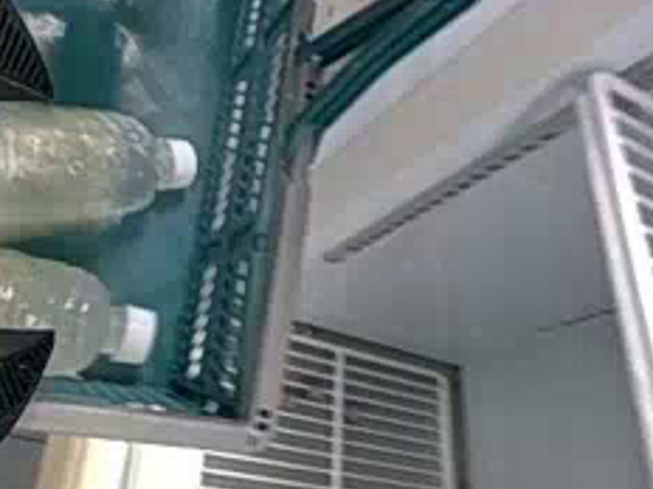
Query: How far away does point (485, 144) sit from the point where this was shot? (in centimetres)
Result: 39.7 centimetres
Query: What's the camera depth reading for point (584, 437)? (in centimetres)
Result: 66.8 centimetres
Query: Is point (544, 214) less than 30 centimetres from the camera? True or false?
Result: False
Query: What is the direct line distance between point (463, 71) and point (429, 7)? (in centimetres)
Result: 17.2 centimetres
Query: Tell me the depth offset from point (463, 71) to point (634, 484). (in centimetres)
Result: 26.8 centimetres
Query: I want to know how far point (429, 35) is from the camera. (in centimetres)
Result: 18.7 centimetres
